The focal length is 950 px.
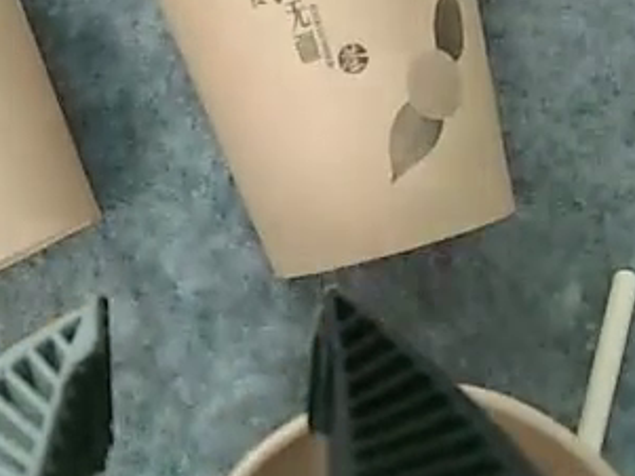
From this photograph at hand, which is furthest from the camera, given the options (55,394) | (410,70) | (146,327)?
(146,327)

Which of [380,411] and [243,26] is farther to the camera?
[243,26]

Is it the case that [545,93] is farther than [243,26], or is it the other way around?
[545,93]

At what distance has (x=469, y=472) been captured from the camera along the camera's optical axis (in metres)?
0.099

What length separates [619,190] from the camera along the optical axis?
247 mm

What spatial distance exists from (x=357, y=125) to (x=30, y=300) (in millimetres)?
100

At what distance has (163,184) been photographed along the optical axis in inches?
9.31

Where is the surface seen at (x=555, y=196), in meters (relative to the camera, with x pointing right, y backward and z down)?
(0.059, -0.246, -0.010)

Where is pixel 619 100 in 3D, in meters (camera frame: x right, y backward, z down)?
(0.076, -0.250, -0.035)

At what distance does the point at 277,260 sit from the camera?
200mm

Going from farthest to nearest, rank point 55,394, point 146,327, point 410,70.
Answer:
point 146,327, point 410,70, point 55,394

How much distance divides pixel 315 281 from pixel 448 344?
35 mm

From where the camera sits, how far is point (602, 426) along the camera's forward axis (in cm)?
23.9

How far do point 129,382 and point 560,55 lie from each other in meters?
0.137

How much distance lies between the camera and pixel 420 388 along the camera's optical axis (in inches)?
4.42

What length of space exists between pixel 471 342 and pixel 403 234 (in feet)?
0.209

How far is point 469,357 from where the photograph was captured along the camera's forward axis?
9.38 inches

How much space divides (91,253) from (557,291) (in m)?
0.115

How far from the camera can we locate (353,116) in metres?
0.180

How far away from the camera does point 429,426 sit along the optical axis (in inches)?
4.16

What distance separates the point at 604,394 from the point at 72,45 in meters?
0.157

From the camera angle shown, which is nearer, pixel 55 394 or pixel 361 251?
pixel 55 394

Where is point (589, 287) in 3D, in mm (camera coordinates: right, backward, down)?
(66, -243, 12)
